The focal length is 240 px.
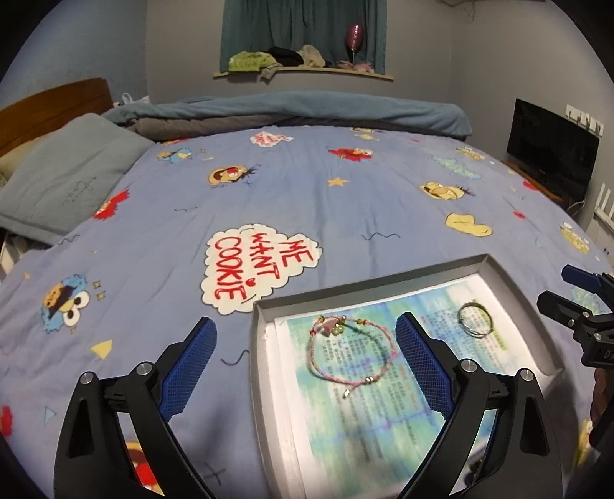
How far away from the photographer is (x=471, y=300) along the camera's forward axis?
23.2 cm

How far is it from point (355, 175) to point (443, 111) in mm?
871

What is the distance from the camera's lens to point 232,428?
0.481 ft

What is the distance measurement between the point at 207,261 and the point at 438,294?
289mm

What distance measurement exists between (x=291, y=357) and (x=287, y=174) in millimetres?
412

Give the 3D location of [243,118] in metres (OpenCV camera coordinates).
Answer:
(-0.260, -0.553, 0.834)

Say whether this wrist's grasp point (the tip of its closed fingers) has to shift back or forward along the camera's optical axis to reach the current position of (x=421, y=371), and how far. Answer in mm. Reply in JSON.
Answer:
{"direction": "back", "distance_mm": 50}

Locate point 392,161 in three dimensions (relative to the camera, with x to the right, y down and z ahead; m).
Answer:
(0.239, -0.255, 0.590)

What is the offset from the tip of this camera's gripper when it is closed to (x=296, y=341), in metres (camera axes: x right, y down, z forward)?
(-0.009, 0.048, 0.082)

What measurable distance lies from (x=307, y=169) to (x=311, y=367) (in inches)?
17.69

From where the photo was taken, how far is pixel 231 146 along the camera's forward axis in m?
0.673

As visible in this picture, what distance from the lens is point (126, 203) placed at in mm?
400

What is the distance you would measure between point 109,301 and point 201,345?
0.815 feet

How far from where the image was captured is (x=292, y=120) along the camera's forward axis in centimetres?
89.1

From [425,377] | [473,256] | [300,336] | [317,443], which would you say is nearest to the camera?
[425,377]

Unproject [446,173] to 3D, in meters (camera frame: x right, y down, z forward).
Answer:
(0.388, -0.222, 0.547)

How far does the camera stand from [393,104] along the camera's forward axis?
2.946 feet

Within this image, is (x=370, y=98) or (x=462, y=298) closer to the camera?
(x=462, y=298)

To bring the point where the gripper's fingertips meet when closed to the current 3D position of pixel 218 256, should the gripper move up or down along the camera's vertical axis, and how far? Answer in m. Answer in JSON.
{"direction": "up", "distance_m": 0.030}

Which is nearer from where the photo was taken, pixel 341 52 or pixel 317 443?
pixel 317 443

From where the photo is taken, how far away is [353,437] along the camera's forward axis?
14.2 centimetres

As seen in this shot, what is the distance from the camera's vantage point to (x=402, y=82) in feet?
5.557

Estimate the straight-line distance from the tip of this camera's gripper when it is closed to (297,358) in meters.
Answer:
0.091

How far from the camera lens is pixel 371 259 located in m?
0.297

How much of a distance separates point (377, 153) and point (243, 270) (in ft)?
1.837

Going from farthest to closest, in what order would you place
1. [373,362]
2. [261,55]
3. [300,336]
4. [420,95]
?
[420,95], [261,55], [300,336], [373,362]

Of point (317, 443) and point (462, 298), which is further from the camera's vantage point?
point (462, 298)
